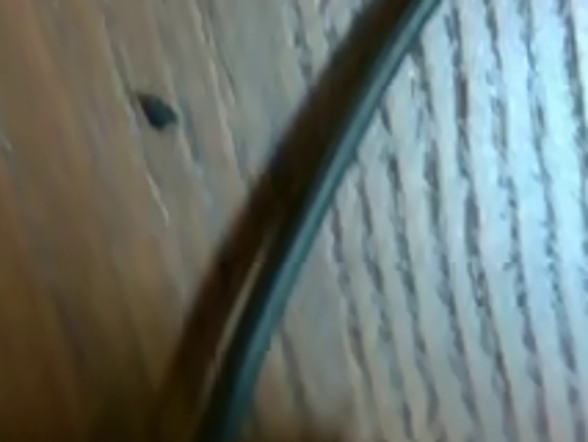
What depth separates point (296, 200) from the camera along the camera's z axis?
9.5 centimetres

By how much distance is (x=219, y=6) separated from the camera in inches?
3.46

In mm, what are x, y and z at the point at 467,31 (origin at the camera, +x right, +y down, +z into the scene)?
(17, -19, 96)

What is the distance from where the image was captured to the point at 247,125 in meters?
0.092

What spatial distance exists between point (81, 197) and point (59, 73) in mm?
13

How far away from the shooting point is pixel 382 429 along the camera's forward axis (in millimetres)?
104

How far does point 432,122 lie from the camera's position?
0.320 feet

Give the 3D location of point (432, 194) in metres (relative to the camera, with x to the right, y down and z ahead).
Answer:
(0.014, -0.003, 0.100)

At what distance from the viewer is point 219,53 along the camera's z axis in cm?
8.9

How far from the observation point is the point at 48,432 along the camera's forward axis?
9.3cm

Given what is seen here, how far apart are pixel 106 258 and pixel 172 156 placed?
1.2 centimetres

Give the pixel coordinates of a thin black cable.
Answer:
(343, 95)

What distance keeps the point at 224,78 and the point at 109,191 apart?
0.053 ft

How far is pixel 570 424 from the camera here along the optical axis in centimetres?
11.1

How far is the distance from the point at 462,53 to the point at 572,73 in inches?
0.49
